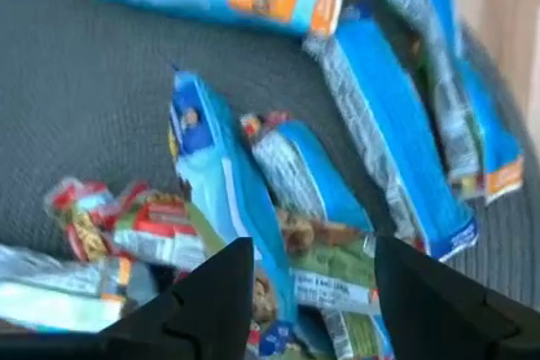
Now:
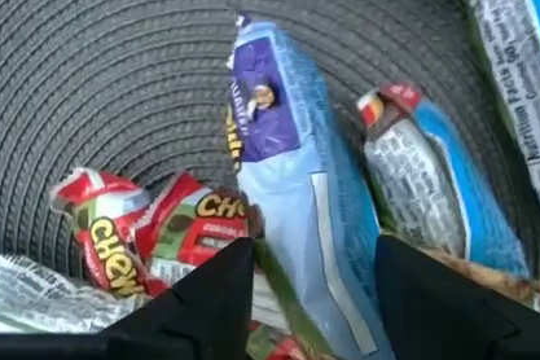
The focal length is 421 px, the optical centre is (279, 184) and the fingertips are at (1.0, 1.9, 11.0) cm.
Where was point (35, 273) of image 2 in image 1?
[32, 256]
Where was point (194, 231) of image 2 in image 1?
[144, 210]
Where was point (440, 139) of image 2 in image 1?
[296, 141]
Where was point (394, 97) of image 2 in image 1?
[268, 117]
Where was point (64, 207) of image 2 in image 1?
[55, 212]
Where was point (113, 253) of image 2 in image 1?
[89, 233]
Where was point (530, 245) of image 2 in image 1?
[369, 209]
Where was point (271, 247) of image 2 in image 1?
[196, 205]
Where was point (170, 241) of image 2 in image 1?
[127, 218]
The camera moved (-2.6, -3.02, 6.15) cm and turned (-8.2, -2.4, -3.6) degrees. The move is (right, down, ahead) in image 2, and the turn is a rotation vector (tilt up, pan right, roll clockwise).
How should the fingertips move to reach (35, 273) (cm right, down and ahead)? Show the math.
In image 1: (32, 256)
Lens distortion: small
With the camera's turn undone = (32, 256) rotated by (8.2, 2.4, 3.6) degrees = (56, 180)
Shift in y = 180 - 273 = -93 px
Pixels from centre = 180 - 184 = -4 px
Depth = (focal length * move down - pixels from centre * move ahead) / shift = (421 * (-3.02) - (-4) * 6.15) / (-93) = (-1271.42 - (-24.6)) / (-93) = -1246.82 / (-93) = 13.4 cm
Right of the camera = (x - centre x) * depth / focal length = (35 - 279) * 13.4 / 421 = -7.8 cm
Down from the camera = (y - centre y) * depth / focal length = (273 - 184) * 13.4 / 421 = 2.8 cm
From the fingertips = (right, down, depth) - fingertips = (-7.8, 2.8, 13.4) - (1.0, 1.9, 11.0) = (-8.8, 0.9, 2.4) cm
Between the fingers? no
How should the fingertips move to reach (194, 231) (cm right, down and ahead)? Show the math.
In image 1: (144, 210)
Lens distortion: small
With the camera's turn undone = (144, 210) rotated by (8.2, 2.4, 3.6) degrees = (163, 142)
Shift in y = 142 - 231 = -89 px
Pixels from centre = 142 - 184 = -42 px
Depth = (focal length * move down - pixels from centre * move ahead) / shift = (421 * (-3.02) - (-42) * 6.15) / (-89) = (-1271.42 - (-258.3)) / (-89) = -1013.12 / (-89) = 11.4 cm
Right of the camera = (x - centre x) * depth / focal length = (194 - 279) * 11.4 / 421 = -2.3 cm
Down from the camera = (y - centre y) * depth / focal length = (231 - 184) * 11.4 / 421 = 1.3 cm
From the fingertips = (right, down, depth) - fingertips = (-2.3, 1.3, 11.4) - (1.0, 1.9, 11.0) = (-3.3, -0.6, 0.4) cm
Between the fingers? maybe
